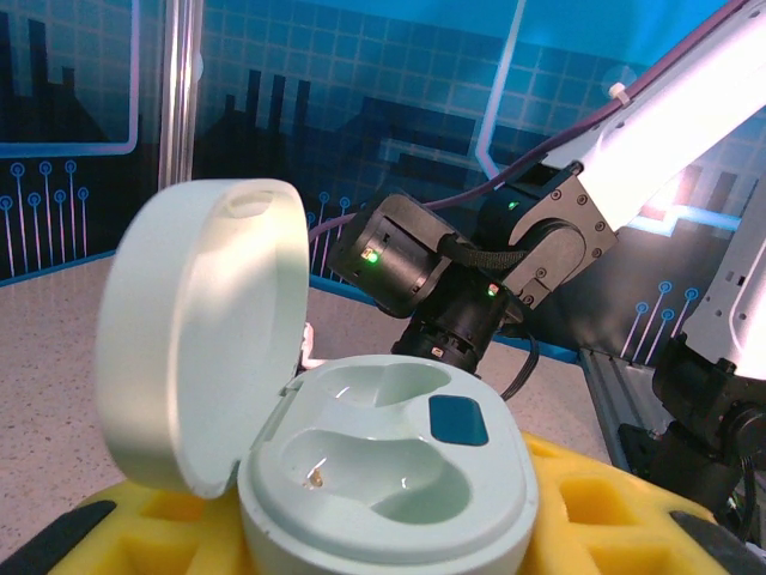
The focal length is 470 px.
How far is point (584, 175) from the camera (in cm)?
28.5
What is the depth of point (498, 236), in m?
0.306
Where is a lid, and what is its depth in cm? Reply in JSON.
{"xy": [198, 347], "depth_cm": 6.2}
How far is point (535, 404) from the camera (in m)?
0.538
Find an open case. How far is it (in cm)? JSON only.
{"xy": [395, 480], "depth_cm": 6.2}
